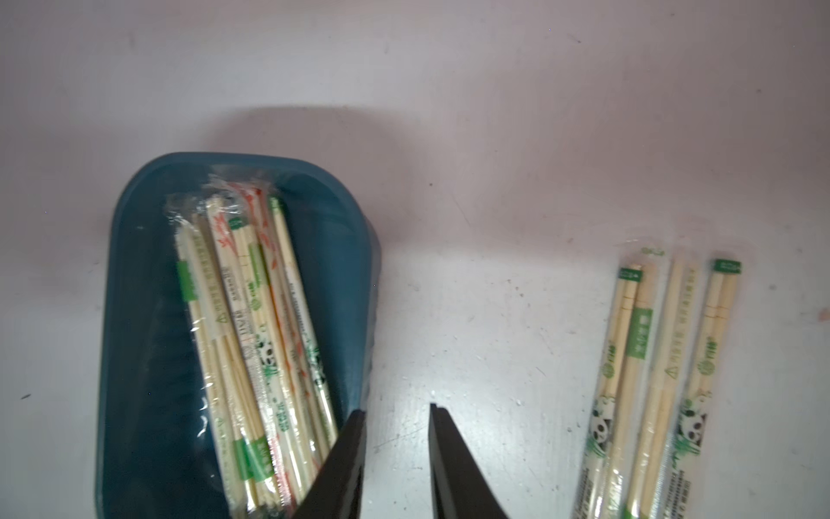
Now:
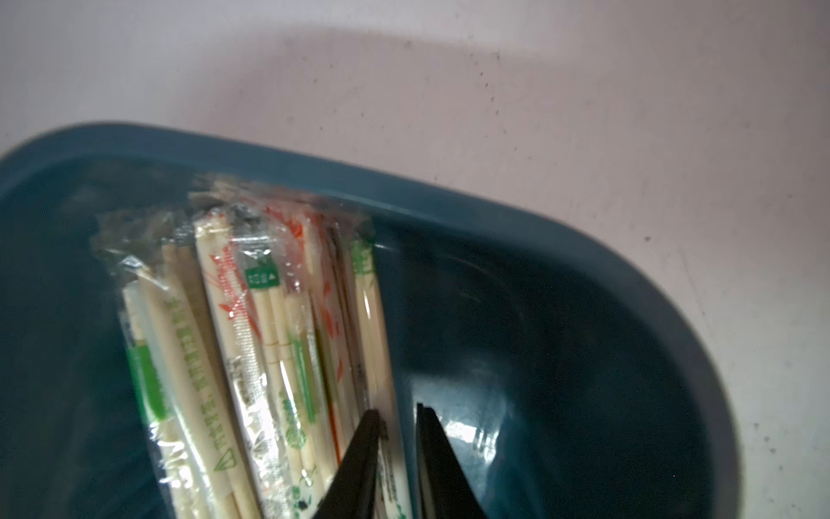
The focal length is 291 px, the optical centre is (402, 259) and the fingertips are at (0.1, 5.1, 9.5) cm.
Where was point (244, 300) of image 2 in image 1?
[228, 236]
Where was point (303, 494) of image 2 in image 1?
[261, 338]
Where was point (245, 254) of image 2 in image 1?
[228, 213]
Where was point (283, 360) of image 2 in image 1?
[247, 264]
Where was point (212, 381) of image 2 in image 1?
[215, 277]
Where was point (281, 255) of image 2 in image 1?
[243, 212]
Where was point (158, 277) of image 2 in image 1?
[190, 225]
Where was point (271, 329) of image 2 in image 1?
[241, 249]
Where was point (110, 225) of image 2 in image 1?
[170, 200]
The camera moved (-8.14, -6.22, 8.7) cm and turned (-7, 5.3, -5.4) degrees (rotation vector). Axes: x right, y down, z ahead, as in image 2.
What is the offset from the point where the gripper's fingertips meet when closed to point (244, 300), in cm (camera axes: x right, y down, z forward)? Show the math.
Same point in image 1: (228, 236)
Lens distortion: small
Corrected for the turn = (228, 236) rotated by (7, -5.3, 5.4) degrees = (190, 178)
Shift in y = 178 - 300 = -122 px
Pixels from centre = 178 - 259 = -81 px
Depth = (focal length * move down - pixels from centre * move ahead) / shift = (291 * (-6.22) - (-81) * 8.7) / (-122) = (-1810.02 - (-704.7)) / (-122) = -1105.32 / (-122) = 9.1 cm
Right of the camera = (x - centre x) * depth / focal length = (244 - 402) * 9.1 / 291 = -4.9 cm
Down from the camera = (y - centre y) * depth / focal length = (300 - 259) * 9.1 / 291 = 1.3 cm
Offset = (right, down, depth) - fingertips = (-4.9, 1.3, 9.1) - (0.1, 5.1, 9.5) = (-5.0, -3.8, -0.4) cm
Between the fingers? no
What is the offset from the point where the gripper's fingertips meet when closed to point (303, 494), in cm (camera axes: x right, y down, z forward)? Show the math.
Same point in image 1: (261, 338)
Lens distortion: small
Corrected for the turn = (261, 338) rotated by (7, -5.3, 5.4) degrees = (224, 289)
Shift in y = 289 - 494 = -205 px
Pixels from centre = 289 - 259 = 30 px
Depth = (focal length * move down - pixels from centre * move ahead) / shift = (291 * (-6.22) - 30 * 8.7) / (-205) = (-1810.02 - 261) / (-205) = -2071.02 / (-205) = 10.1 cm
Right of the camera: about -3.4 cm
Down from the camera: about 7.6 cm
Offset = (right, down, depth) - fingertips = (-3.4, 7.6, 10.1) - (0.1, 5.1, 9.5) = (-3.5, 2.5, 0.6) cm
Between the fingers? no
